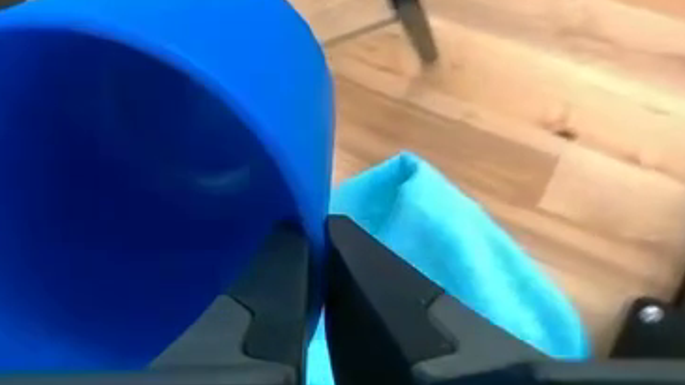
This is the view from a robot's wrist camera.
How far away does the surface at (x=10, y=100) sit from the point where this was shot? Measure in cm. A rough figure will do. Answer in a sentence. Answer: The surface at (x=10, y=100) sits about 12 cm away.
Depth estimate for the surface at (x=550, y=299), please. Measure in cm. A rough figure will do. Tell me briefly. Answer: Looks like 39 cm.
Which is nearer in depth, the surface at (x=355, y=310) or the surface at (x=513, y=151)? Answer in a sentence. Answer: The closer one is the surface at (x=355, y=310).
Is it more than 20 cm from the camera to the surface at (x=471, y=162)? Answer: yes
